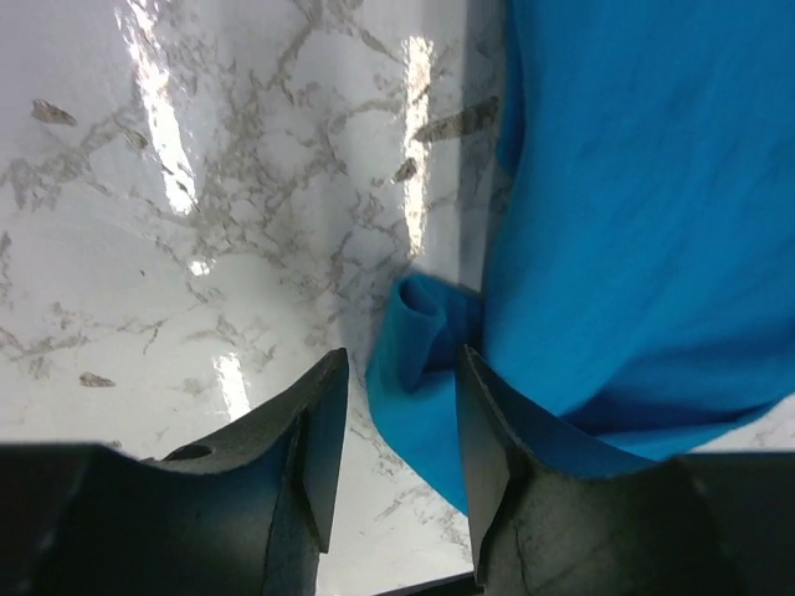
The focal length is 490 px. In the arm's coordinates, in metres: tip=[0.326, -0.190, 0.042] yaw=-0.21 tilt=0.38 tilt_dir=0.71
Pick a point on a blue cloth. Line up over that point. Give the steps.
Blue cloth: at (636, 313)
Going straight down, the gripper lands at: (379, 308)
Error right in the image ≈ 0.105 m
Error up in the image ≈ -0.016 m
Image right, in the arm's axes = (cos(yaw), sin(yaw)) = (cos(-0.21), sin(-0.21)) = (0.978, -0.208)
Image up, in the arm's axes = (-sin(yaw), cos(yaw)) = (0.208, 0.978)
Move = error right * image right + error up * image up = 0.105 * (0.978, -0.208) + (-0.016) * (0.208, 0.978) = (0.099, -0.037) m
Target = tip + move = (0.326, -0.190) + (0.099, -0.037) = (0.425, -0.227) m
Distance to move = sqrt(0.099^2 + (-0.037)^2) = 0.106 m
Lined up before moving (within 0.02 m)? 0.106 >= 0.02, so no
